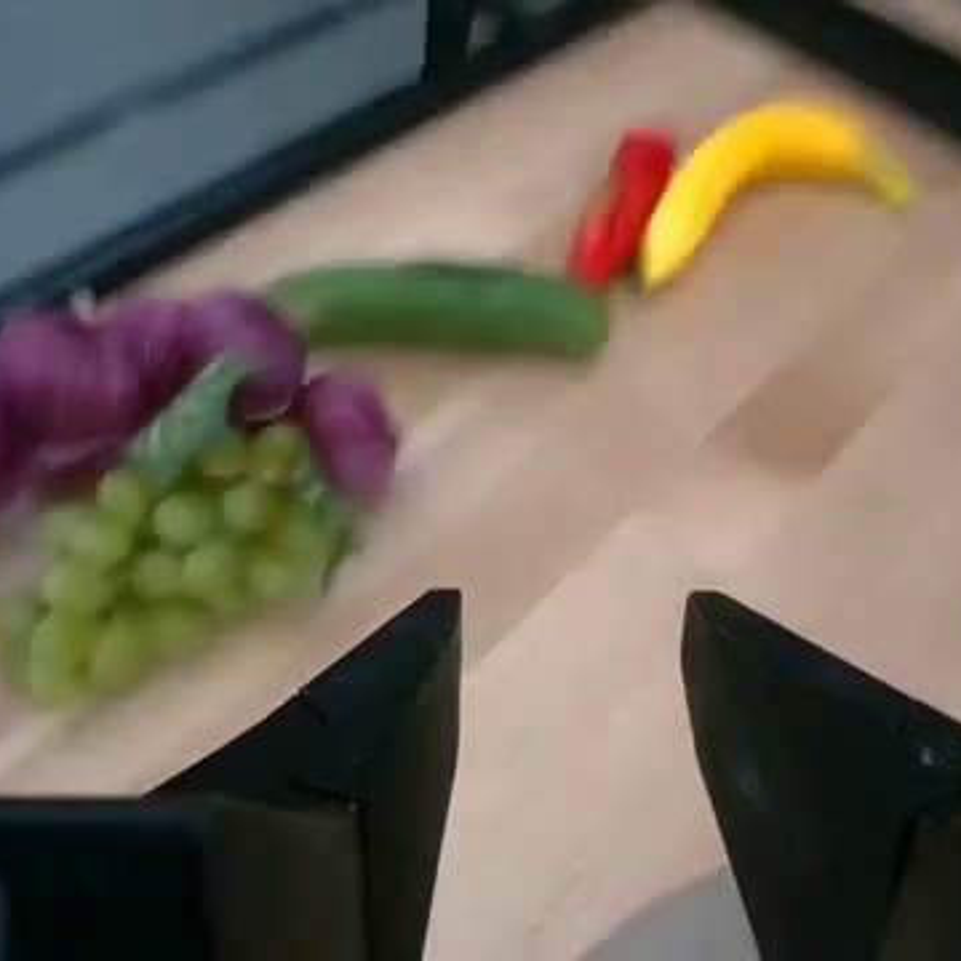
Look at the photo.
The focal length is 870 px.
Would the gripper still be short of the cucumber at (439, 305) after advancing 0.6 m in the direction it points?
No
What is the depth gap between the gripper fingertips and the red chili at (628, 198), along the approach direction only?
~15.7 in
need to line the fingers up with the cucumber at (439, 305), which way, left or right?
Left
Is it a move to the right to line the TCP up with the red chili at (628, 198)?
Yes
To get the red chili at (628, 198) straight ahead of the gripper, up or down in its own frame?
Up
